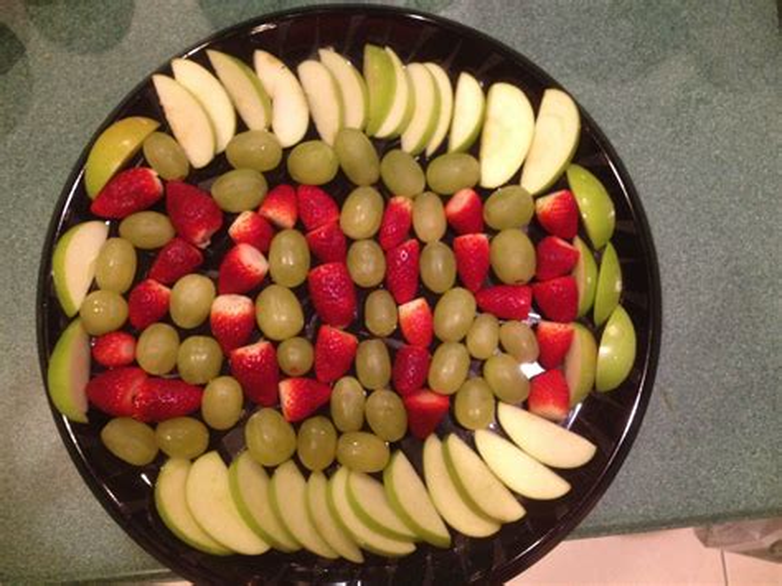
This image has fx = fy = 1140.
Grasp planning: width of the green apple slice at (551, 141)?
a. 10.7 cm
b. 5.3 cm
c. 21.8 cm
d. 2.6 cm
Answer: d.
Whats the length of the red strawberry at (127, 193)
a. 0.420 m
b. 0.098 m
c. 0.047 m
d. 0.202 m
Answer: c.
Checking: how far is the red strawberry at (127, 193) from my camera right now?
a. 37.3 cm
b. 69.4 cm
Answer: b.
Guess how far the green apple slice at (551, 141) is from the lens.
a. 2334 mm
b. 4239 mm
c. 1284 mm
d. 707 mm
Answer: d.
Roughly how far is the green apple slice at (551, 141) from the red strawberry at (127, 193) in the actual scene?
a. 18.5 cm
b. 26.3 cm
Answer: b.
